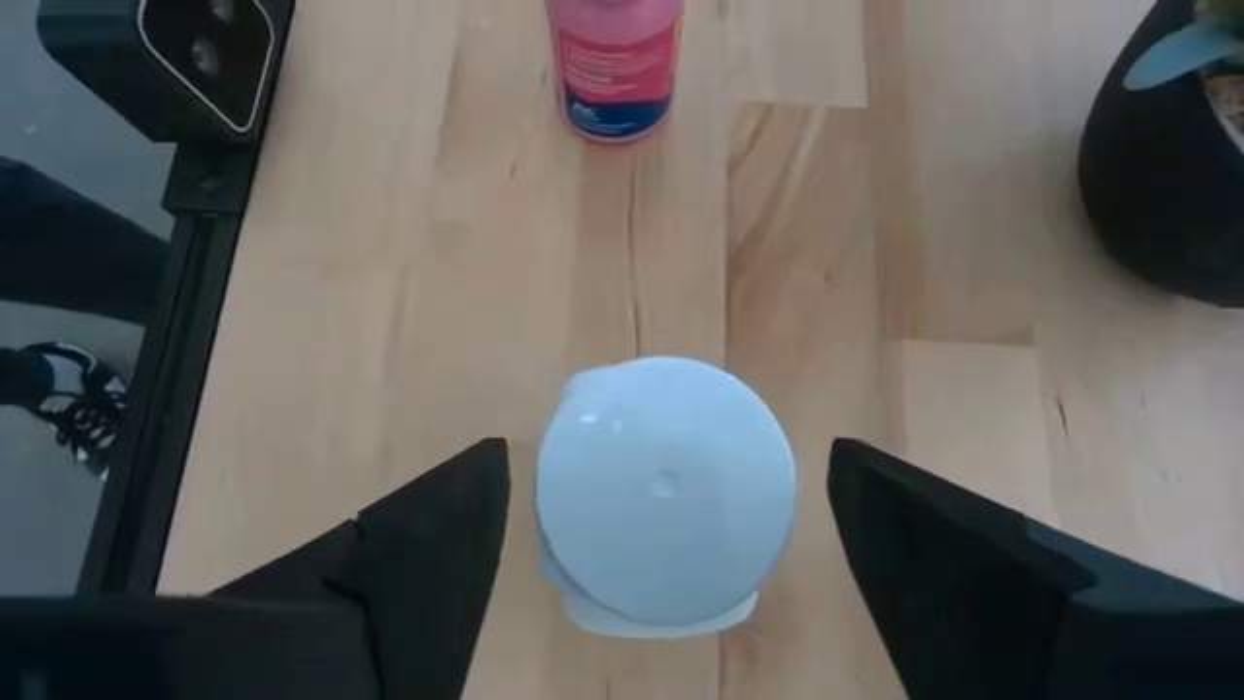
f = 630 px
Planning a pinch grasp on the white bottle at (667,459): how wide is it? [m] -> 0.038 m
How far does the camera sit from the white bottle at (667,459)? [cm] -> 9.4 cm
